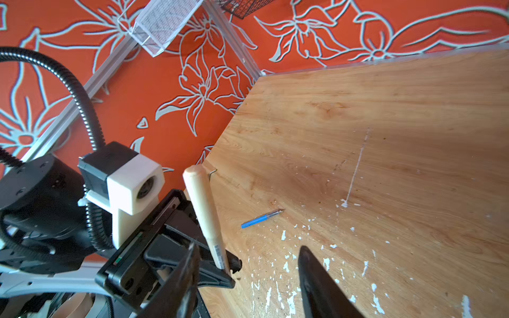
the blue pen offset left or right of the fingertips = Right by 45 millimeters.
remaining stroke from the gripper tips to the blue pen = 257 millimeters.
